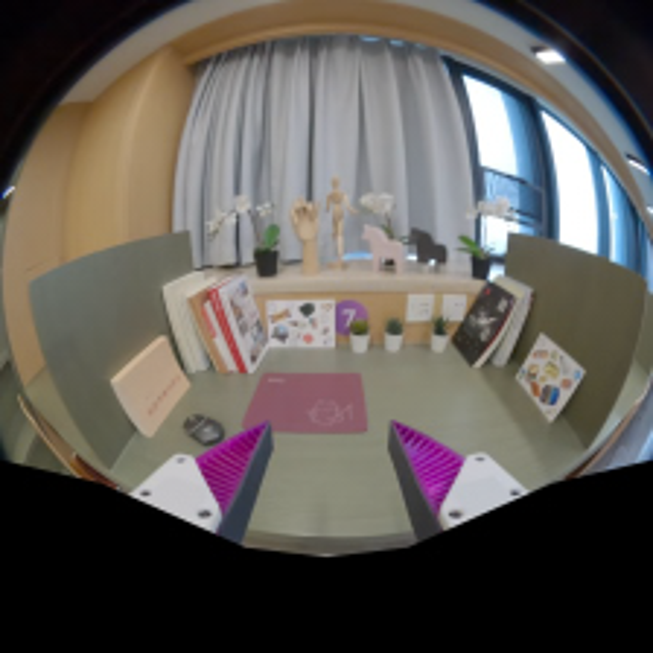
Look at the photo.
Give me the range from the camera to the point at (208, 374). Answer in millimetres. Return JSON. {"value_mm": 676}
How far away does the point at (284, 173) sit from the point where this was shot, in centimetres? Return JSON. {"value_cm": 91.4}
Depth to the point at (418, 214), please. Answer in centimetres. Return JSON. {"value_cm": 100.3}
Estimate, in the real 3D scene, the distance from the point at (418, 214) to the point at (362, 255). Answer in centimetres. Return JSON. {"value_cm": 32.9}
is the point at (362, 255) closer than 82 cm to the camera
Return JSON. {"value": false}
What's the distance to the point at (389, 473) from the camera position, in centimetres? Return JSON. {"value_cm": 37.9}
